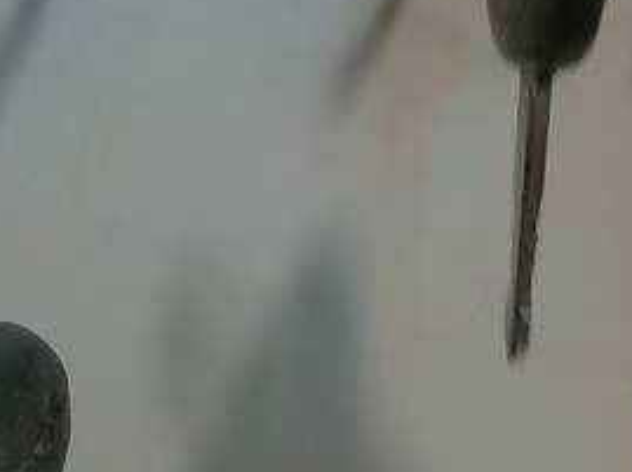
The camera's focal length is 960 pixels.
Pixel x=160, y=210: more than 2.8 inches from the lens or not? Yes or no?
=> Yes
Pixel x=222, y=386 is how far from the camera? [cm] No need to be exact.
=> Depth: 18 centimeters.
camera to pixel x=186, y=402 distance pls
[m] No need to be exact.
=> 0.18 meters or so.
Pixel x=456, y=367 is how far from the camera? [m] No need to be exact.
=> Roughly 0.20 meters from the viewpoint.
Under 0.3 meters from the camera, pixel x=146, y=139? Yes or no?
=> Yes
